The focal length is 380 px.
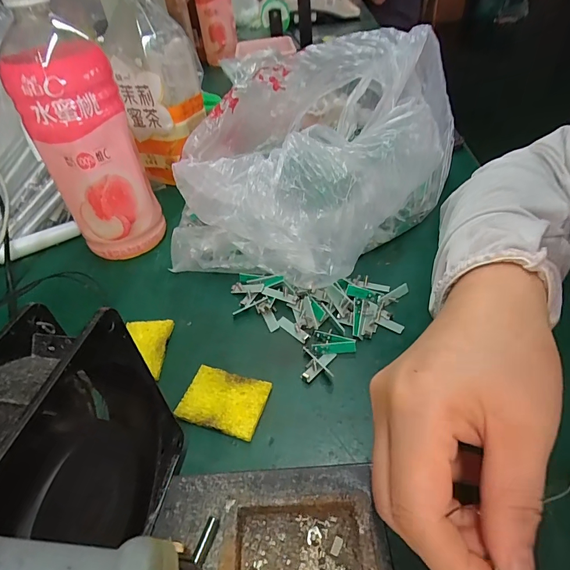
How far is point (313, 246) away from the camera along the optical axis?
0.29 meters

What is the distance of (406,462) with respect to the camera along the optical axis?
0.472 feet

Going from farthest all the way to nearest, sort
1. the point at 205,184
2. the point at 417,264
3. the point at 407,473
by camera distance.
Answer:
the point at 417,264 > the point at 205,184 > the point at 407,473

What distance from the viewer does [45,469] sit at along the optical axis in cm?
15.2

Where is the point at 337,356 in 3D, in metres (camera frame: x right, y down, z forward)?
(0.039, 0.053, 0.284)

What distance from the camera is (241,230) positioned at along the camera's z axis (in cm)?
29.4

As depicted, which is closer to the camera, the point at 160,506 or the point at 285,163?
the point at 160,506

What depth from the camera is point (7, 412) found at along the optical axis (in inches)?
4.85

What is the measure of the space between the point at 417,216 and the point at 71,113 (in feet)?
1.06

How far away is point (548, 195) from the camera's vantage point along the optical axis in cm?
26.6

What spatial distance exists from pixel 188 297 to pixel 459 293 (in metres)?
0.23

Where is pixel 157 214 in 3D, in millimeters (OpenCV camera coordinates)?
(-130, -72, 390)

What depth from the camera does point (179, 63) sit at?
43.6 cm

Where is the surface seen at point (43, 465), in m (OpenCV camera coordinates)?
(-0.096, 0.072, 0.152)

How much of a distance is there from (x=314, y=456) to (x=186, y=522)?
0.08m

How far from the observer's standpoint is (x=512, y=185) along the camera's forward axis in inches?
10.38

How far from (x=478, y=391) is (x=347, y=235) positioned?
0.17m

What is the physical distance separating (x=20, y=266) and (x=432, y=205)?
1.417 feet

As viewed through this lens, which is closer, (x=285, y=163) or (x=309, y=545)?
(x=309, y=545)

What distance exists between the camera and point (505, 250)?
195 mm

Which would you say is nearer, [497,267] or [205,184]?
[497,267]

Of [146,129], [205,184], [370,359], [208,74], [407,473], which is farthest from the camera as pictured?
[208,74]

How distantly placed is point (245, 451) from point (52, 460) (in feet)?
0.37
